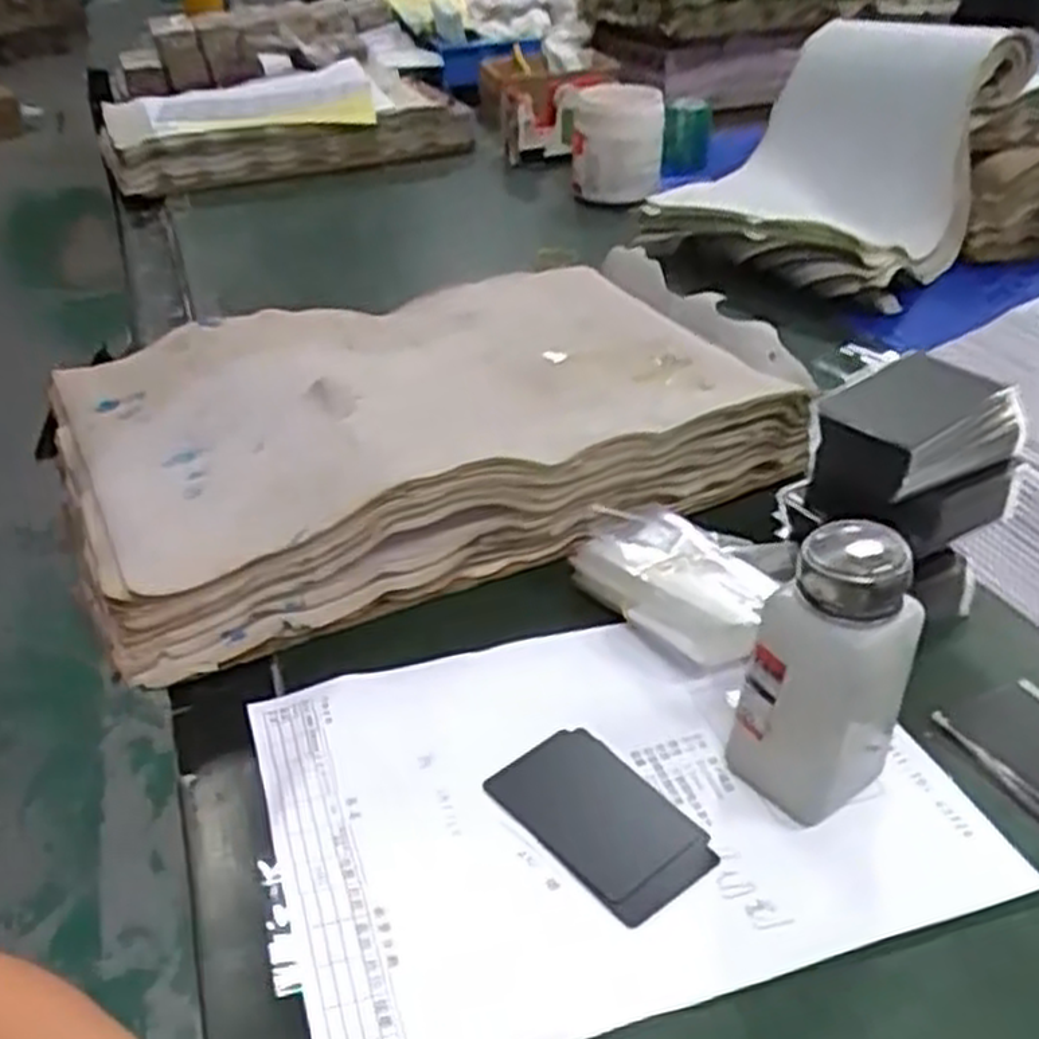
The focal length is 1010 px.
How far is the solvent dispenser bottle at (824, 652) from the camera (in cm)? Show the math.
Endpoints: (871, 520), (787, 815)
Physical size ≈ 12.8 cm
Size in the image = √((871 − 787)² + (815 − 520)²) = 307 px
Depth = focal length × physical size ÷ size in the image = 1010 × 12.8 ÷ 307 = 42.1 cm
